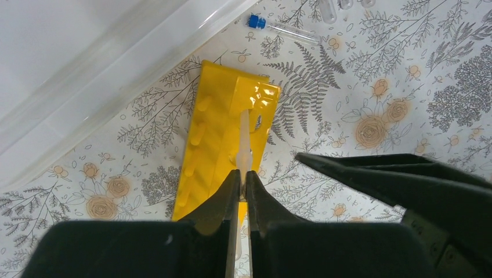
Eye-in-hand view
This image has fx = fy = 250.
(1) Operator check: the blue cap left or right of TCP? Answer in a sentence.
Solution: The blue cap is positioned to the gripper's right.
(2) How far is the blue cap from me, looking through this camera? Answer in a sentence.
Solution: The camera's distance to the blue cap comes out to 0.266m.
